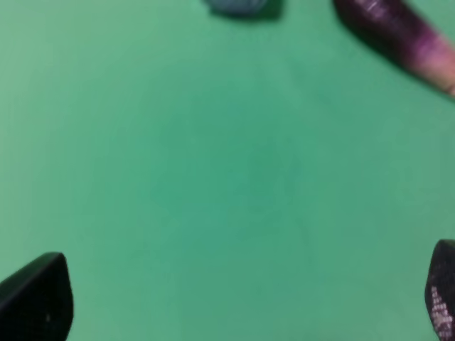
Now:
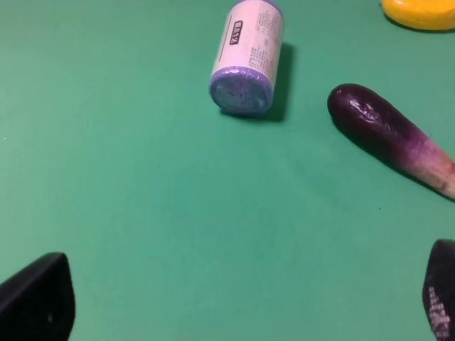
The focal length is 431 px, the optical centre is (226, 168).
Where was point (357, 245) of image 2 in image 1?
[359, 154]
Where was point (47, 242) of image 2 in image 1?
[38, 167]
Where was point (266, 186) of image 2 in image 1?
[264, 96]
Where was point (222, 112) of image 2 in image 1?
[211, 11]
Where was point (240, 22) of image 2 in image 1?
out of view
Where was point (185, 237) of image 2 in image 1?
[181, 155]
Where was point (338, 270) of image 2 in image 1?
[338, 181]
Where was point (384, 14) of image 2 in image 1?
out of view
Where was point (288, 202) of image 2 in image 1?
[287, 113]
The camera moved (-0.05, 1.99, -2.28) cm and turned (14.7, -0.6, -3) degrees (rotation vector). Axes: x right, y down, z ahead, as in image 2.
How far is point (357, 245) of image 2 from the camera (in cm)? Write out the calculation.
In image 1: (359, 154)
Lens distortion: small
Without the rotation = (359, 154) rotated by (-14.7, 0.6, 3) degrees = (365, 274)
Disparity in y = 274 - 245 = 29 px
Pixels from centre = 274 - 168 = 106 px
Depth = (focal length * move down - pixels from centre * move ahead) / disparity = (431 * 1.99 - 106 * (-2.28)) / 29 = (857.69 - (-241.68)) / 29 = 1099.37 / 29 = 37.9 cm
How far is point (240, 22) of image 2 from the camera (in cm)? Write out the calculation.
In image 1: out of view, so can't triangulate
Depth ~ 43.5 cm
